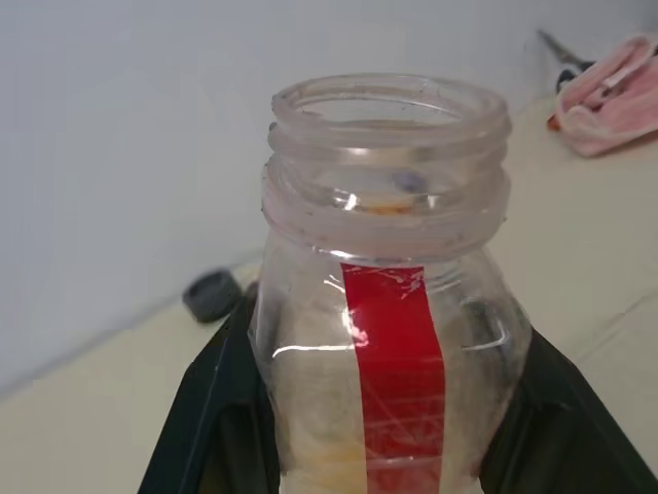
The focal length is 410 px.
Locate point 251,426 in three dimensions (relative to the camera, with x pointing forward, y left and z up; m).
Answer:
(0.062, 0.012, -0.027)

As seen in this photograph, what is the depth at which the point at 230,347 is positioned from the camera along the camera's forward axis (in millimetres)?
70

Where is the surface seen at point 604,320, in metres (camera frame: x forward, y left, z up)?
(0.252, -0.173, -0.045)

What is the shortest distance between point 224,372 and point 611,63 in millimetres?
575

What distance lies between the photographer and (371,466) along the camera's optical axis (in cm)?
6.4

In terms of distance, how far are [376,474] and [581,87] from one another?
539 mm

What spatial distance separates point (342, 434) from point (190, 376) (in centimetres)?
2.6

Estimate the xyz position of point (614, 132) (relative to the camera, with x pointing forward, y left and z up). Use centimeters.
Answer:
(40.7, -29.0, 11.9)

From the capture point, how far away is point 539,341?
73 millimetres

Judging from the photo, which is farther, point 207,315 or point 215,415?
point 207,315

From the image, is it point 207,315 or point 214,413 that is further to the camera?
point 207,315

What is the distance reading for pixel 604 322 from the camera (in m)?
0.252

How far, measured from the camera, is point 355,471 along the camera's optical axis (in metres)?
0.065

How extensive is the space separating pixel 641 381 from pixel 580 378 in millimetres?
195

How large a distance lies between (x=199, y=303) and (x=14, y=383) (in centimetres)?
23.6

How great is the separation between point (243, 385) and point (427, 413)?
0.093ft

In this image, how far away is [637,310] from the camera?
24.9cm

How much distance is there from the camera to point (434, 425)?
0.062 m

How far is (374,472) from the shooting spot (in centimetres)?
6.5

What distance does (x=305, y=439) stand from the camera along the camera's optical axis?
65mm

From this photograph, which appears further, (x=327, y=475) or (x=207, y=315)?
(x=207, y=315)
